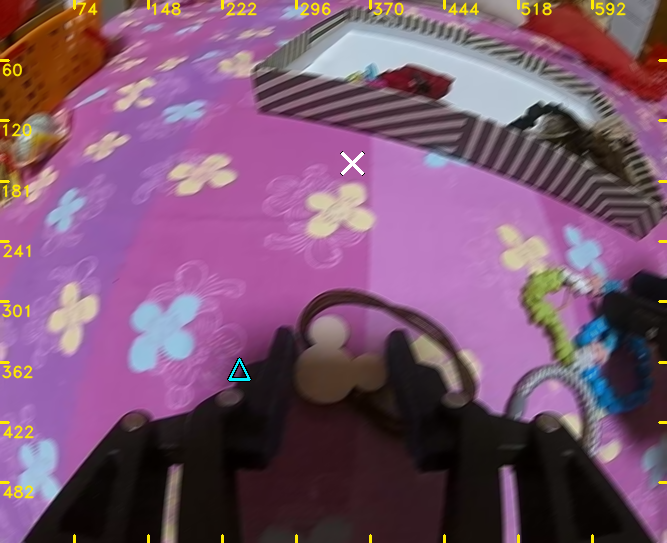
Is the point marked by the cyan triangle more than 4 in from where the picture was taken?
yes
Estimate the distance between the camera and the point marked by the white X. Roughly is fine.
7 in
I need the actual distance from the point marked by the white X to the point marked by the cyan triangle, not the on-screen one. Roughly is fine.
5 in
